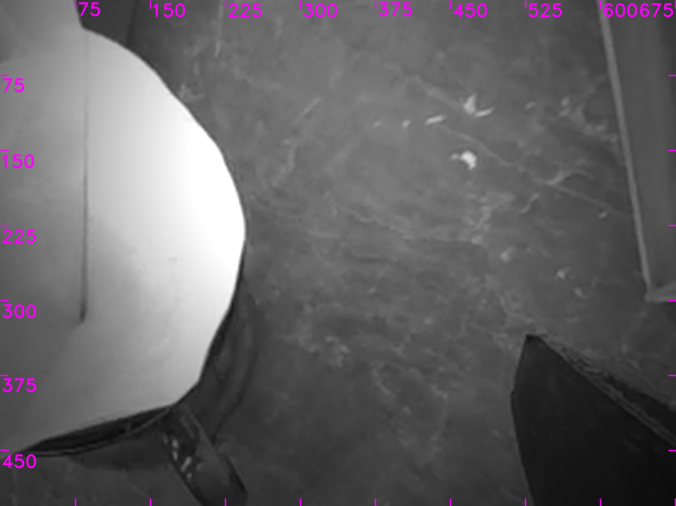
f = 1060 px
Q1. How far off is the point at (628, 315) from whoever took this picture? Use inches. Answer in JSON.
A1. {"estimate_in": 18.6}

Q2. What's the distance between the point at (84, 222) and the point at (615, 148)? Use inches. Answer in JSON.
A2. {"estimate_in": 10.6}

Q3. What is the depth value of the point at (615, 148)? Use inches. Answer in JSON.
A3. {"estimate_in": 19.2}

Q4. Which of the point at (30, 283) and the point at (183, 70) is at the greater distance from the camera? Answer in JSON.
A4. {"estimate": "point at (183, 70)"}

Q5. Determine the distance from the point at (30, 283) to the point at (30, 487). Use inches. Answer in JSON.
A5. {"estimate_in": 6.8}

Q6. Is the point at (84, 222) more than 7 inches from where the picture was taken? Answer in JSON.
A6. {"estimate": true}

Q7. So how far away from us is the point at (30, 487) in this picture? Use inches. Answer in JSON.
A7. {"estimate_in": 17.3}

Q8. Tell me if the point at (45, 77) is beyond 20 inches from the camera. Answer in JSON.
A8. {"estimate": false}

